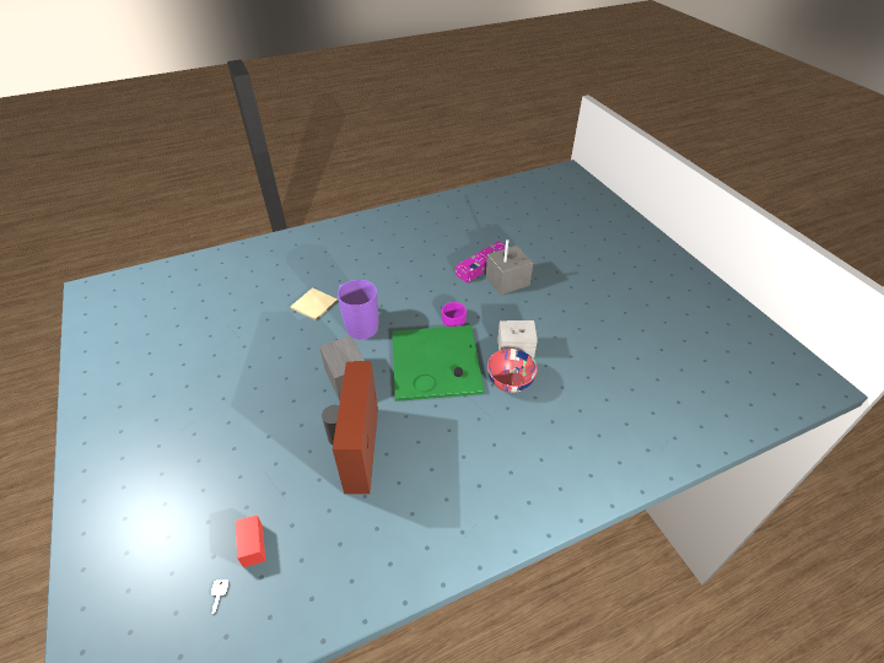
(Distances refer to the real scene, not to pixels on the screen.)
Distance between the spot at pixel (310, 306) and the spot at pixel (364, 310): 7in
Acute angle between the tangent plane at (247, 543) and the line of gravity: 90 degrees
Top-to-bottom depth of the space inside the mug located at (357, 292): 4in
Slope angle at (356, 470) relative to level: 90 degrees
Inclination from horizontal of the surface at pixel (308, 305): 0 degrees
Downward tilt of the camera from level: 46 degrees
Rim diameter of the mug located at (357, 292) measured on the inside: 3in
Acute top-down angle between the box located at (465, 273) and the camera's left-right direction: 42 degrees
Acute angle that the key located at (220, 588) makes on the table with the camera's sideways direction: 89 degrees
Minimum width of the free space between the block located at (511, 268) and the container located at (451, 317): 4in
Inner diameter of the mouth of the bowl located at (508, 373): 3in
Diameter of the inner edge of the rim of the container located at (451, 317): 2in
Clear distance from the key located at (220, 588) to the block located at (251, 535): 1in
